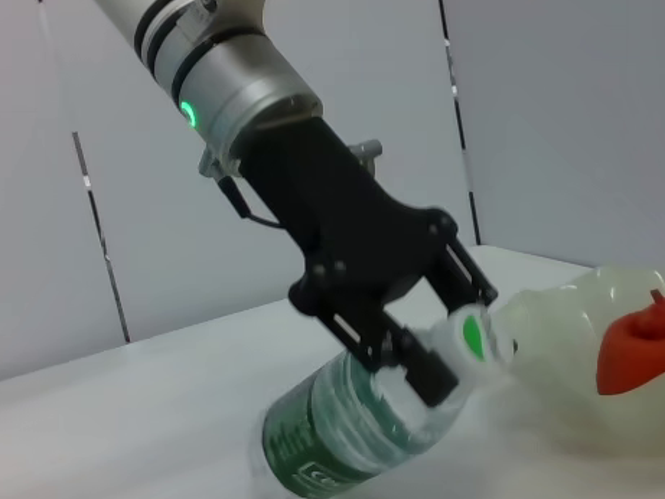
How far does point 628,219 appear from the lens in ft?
2.543

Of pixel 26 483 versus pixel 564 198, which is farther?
pixel 564 198

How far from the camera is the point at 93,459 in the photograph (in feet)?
2.015

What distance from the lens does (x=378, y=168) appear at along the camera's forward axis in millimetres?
975

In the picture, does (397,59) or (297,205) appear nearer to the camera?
(297,205)

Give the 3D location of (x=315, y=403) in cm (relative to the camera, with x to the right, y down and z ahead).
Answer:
(-0.8, 7.4, 42.2)

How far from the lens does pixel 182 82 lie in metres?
0.418

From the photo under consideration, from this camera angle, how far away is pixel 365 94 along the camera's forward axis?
0.958 m

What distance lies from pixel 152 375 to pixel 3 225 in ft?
0.751

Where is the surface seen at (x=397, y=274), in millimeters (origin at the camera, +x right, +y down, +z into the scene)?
(28, 11, 377)

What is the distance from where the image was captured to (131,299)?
0.917m

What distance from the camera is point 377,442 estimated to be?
398 millimetres

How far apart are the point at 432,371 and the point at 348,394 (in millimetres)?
58

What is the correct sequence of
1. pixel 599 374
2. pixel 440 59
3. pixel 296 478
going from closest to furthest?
pixel 296 478
pixel 599 374
pixel 440 59

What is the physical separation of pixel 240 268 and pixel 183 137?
0.501 ft

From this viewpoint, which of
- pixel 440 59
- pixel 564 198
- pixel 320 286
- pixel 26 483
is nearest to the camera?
pixel 320 286

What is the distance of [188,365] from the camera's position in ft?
2.573

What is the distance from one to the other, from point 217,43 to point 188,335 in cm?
51.3

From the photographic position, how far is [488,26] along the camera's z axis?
896mm

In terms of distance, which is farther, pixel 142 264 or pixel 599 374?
pixel 142 264

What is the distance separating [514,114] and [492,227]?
0.146 m

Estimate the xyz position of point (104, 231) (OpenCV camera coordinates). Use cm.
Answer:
(-23.3, -1.8, 90.0)
